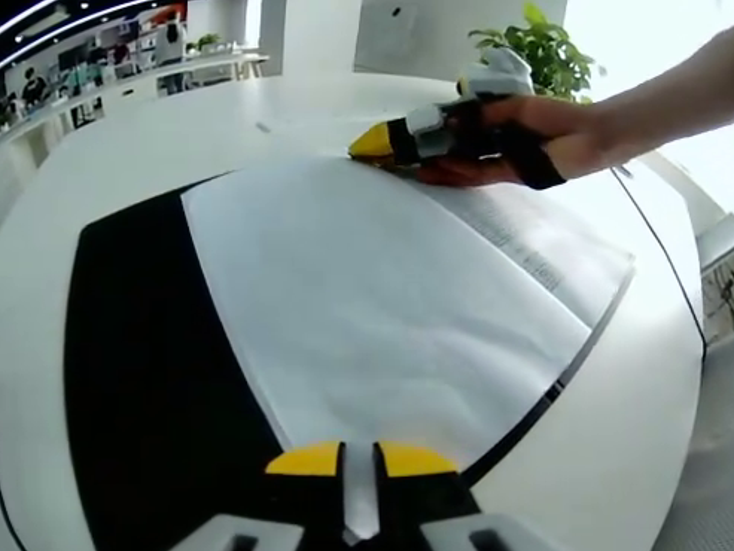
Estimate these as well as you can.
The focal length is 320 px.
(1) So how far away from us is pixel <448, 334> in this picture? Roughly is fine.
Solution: The camera is separated from pixel <448, 334> by 6 in.
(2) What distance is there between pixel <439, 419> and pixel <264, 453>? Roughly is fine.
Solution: Taking depth into account, pixel <439, 419> and pixel <264, 453> are 3 in apart.
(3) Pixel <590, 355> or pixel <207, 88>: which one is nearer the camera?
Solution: Looking at pixel <590, 355> and pixel <207, 88>, the camera sits closer to pixel <590, 355>.
